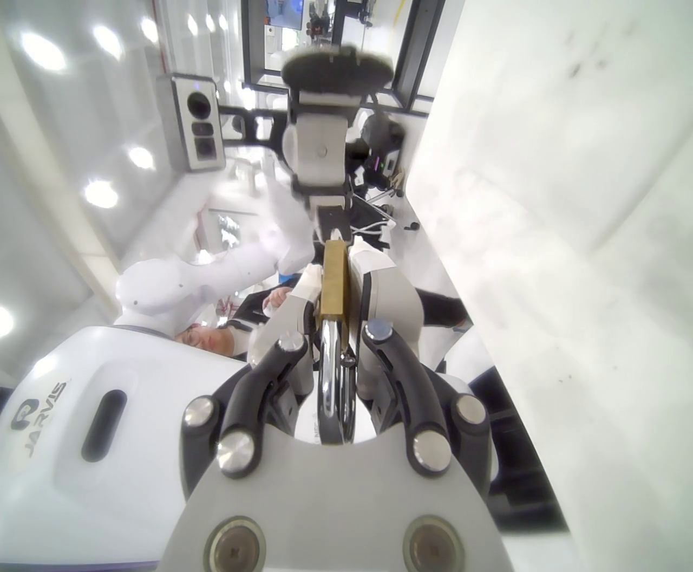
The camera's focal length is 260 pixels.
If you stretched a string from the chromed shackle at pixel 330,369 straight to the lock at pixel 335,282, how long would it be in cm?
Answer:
roughly 3.0 centimetres
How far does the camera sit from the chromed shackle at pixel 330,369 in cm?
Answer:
8.8 centimetres or so.
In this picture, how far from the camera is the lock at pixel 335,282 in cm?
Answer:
9.4 centimetres.
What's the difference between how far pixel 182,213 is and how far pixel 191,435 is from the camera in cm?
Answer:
427.2 centimetres more distance.
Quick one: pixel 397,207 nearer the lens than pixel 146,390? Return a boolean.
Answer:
false
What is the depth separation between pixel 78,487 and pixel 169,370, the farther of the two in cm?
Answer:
10.0 centimetres, approximately.
